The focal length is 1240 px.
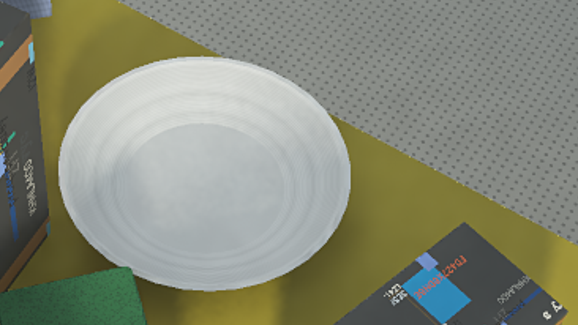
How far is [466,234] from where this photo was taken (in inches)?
22.77

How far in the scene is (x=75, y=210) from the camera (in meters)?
0.625

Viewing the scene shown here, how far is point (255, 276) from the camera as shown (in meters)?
0.613

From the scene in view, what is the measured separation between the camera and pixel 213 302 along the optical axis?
24.65 inches

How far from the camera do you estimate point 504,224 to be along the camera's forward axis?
673mm

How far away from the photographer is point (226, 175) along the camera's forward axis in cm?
67.0

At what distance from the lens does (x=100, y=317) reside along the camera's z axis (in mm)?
568

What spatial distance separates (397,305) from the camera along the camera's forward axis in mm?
551

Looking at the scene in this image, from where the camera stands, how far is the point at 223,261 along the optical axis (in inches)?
24.87
